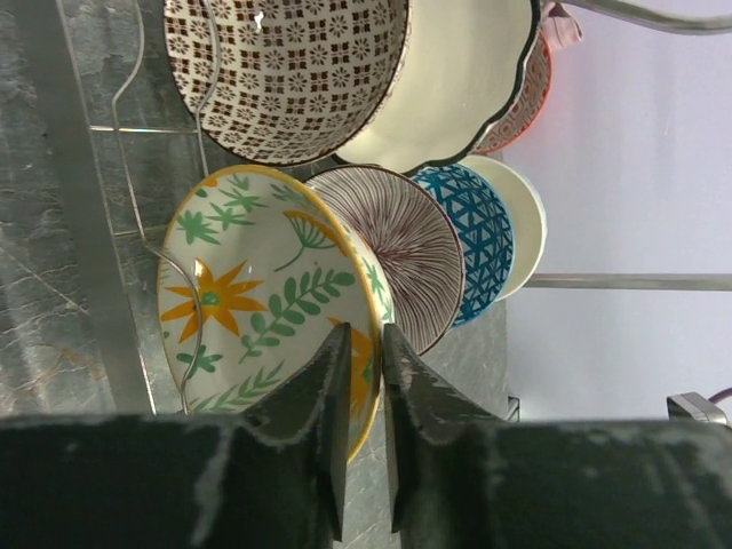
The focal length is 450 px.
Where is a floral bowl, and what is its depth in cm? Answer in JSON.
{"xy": [309, 68], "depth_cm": 21.7}
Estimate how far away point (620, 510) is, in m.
0.030
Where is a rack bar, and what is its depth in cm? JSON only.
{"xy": [52, 65], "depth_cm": 19.2}
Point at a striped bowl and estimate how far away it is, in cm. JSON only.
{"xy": [413, 239], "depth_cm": 24.0}
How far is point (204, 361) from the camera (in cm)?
19.5
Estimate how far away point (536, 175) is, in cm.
72.6
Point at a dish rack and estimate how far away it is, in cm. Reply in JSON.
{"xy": [62, 103], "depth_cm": 19.6}
